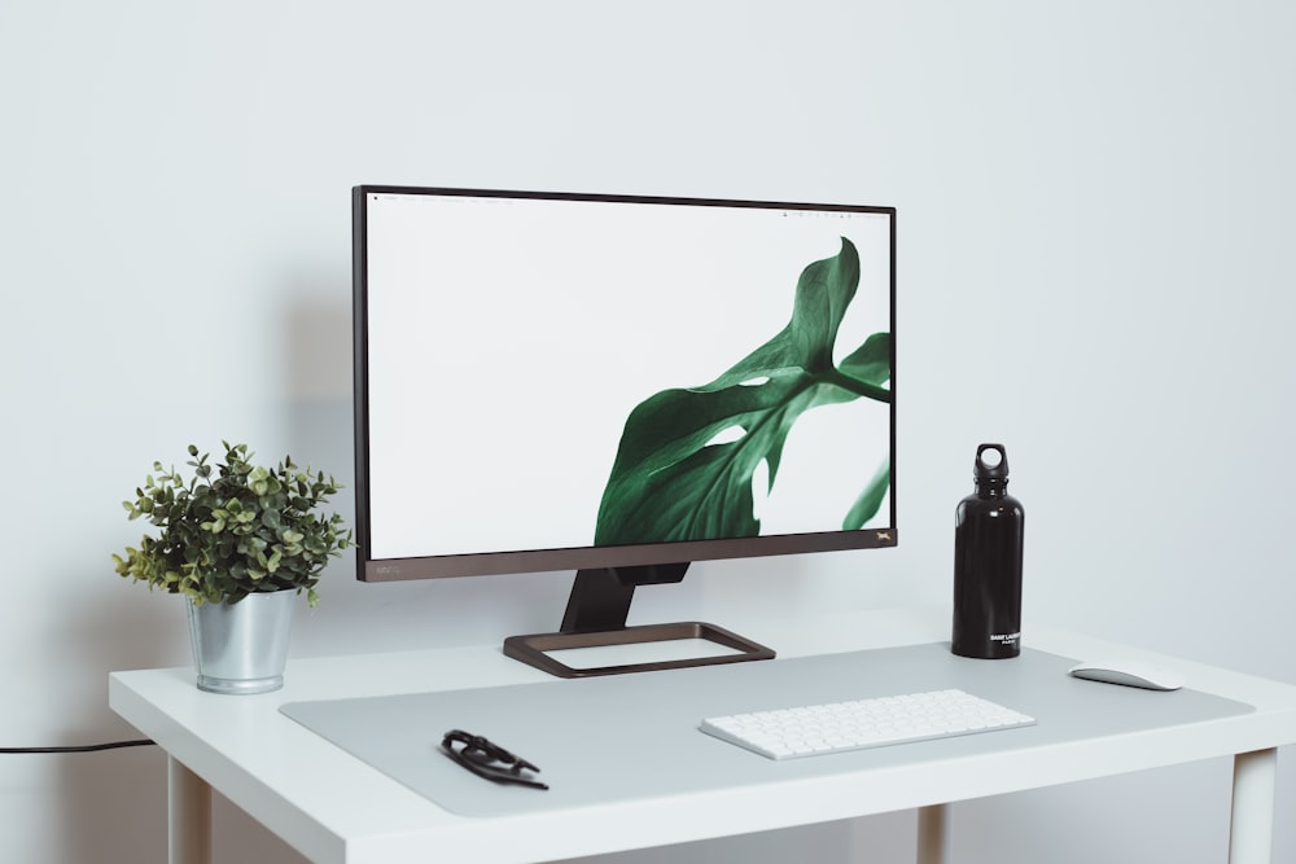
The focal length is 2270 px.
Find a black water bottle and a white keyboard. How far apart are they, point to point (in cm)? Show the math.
Black water bottle: pixel (989, 561), depth ≈ 219.0 cm
White keyboard: pixel (862, 724), depth ≈ 191.0 cm
Gap in the image plane ≈ 19.2 cm
Depth gap = 219.0 - 191.0 = 28.0 cm
Total distance = √(gap in the image plane² + depth gap²) = √(19.2² + 28.0²) = 34.0 cm
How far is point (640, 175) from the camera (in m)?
2.499
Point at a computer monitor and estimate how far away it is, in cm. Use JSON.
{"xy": [617, 391], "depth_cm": 217.9}
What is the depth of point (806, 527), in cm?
229.1
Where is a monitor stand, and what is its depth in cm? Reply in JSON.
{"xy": [611, 627], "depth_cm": 225.5}
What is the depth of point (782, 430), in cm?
226.2
